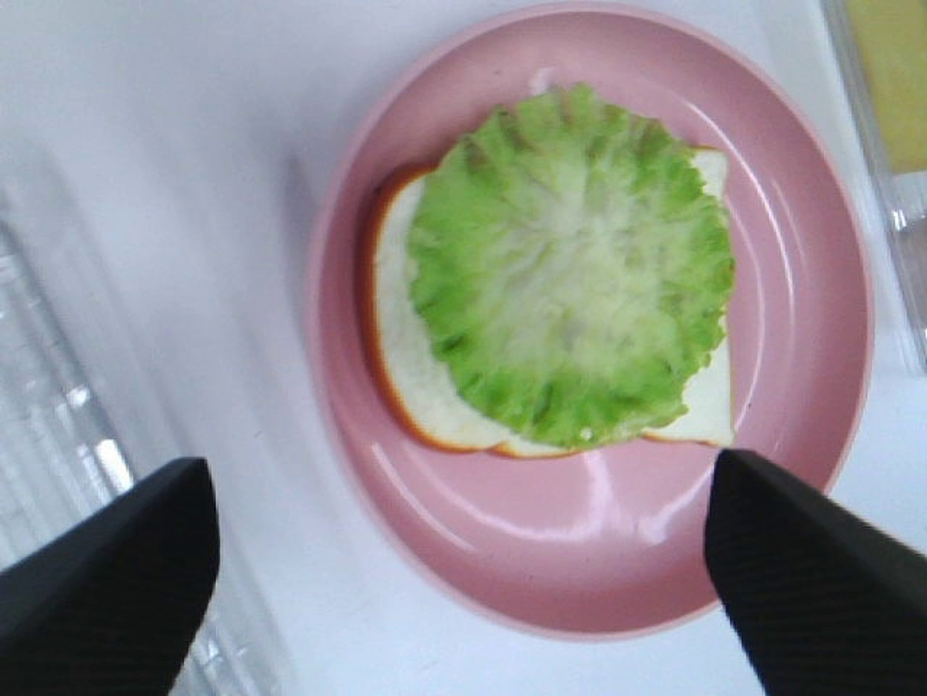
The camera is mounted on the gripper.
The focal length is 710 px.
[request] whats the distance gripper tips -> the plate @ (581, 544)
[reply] 15.6 cm
